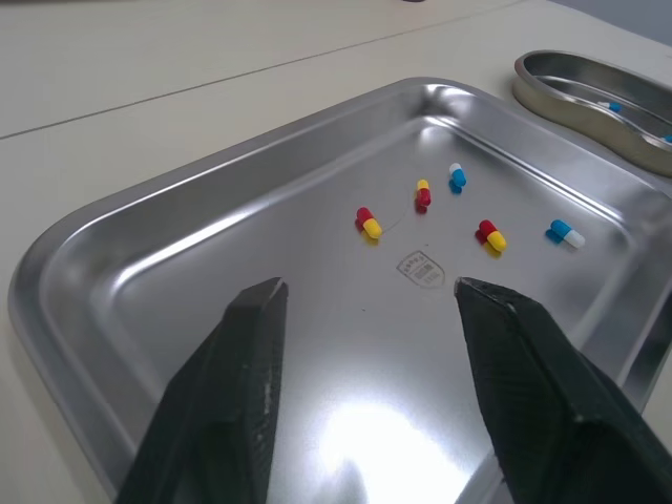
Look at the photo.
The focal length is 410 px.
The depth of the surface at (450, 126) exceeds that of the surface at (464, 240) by 7.8 centimeters.
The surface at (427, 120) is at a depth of 30.6 centimeters.
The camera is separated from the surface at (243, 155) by 21.1 centimeters.
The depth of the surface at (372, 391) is 16.1 centimeters.
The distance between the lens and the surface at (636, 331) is 16.9 centimeters.
